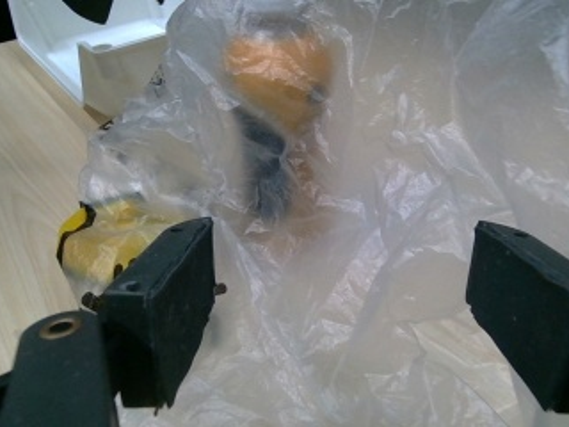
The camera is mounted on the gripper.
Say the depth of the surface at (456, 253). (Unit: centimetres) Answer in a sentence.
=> It's about 23.7cm away.
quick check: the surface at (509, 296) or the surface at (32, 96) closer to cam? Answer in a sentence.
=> The surface at (509, 296) sits closer.
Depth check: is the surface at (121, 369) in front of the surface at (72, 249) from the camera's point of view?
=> yes
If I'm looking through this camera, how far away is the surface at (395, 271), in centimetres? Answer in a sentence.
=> It's roughly 24.0cm from the lens.
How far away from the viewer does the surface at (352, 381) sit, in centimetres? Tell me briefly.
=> Around 20.2cm.
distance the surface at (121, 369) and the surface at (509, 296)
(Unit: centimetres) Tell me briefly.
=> Looks like 7.8cm.
